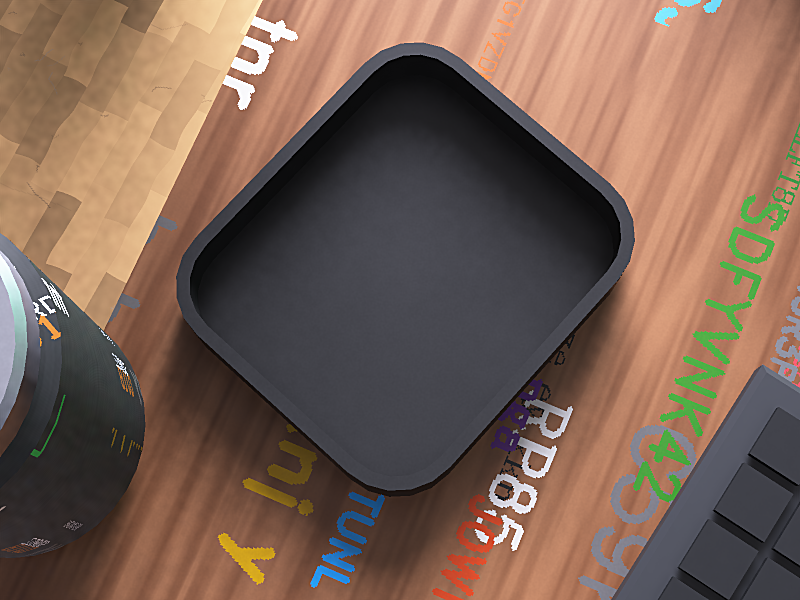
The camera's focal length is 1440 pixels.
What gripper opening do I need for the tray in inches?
4.5 in
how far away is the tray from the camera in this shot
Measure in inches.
17.0 in
